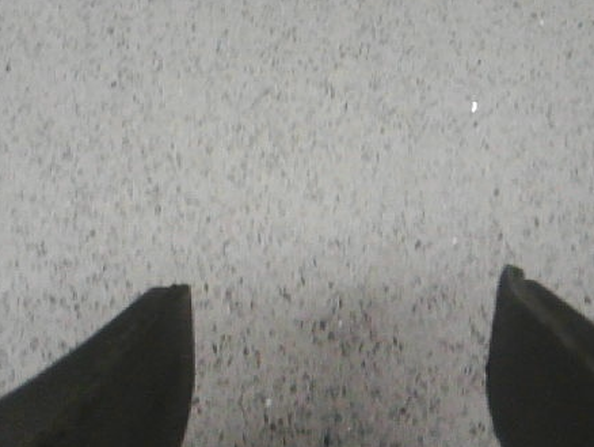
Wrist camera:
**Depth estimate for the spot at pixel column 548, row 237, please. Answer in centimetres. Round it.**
27 centimetres.

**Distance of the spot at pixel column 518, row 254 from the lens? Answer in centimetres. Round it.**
26 centimetres.

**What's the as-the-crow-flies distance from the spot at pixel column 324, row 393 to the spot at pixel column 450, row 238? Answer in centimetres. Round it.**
8 centimetres.

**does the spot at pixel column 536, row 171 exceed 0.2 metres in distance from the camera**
Yes.

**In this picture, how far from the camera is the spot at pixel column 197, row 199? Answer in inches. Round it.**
11 inches.

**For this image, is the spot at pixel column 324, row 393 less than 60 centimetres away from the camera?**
Yes.

